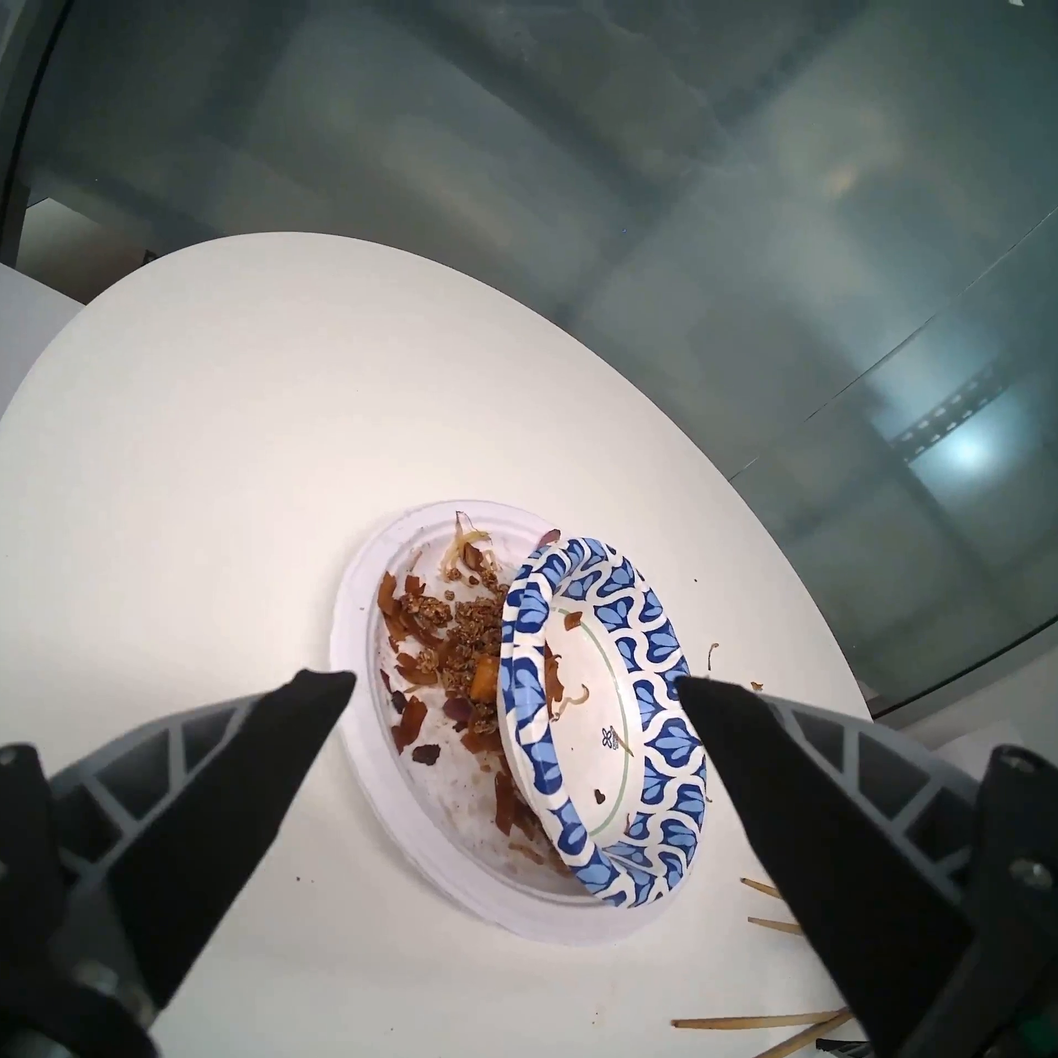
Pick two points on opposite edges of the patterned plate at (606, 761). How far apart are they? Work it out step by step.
Actual span ≈ 16.8 cm
Opposite edges: (564, 538), (633, 906)
Span in the image = √((633 - 564)² + (906 - 538)²) = 374 px
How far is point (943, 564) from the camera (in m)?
1.230
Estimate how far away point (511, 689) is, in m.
0.208
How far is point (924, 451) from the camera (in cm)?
99.7
